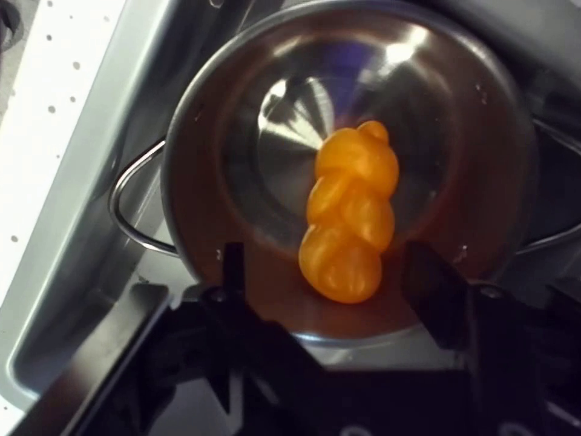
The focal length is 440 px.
At which pixel can you see a silver pot, and how far away, in cm?
x=206, y=181, 16.5 cm
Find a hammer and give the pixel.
I don't see a hammer.
